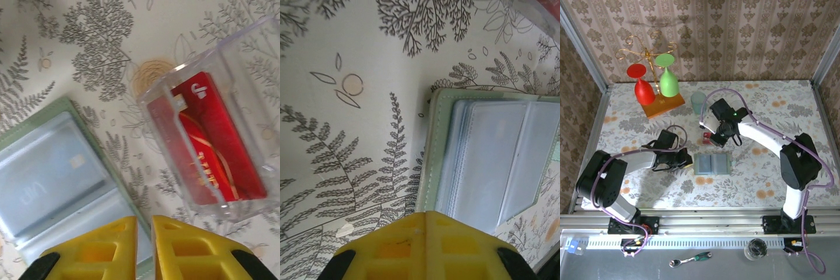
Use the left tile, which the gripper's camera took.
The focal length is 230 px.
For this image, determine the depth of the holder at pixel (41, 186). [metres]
Roughly 0.18 meters.
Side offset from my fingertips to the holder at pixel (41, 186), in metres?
Around 0.08 meters to the left.
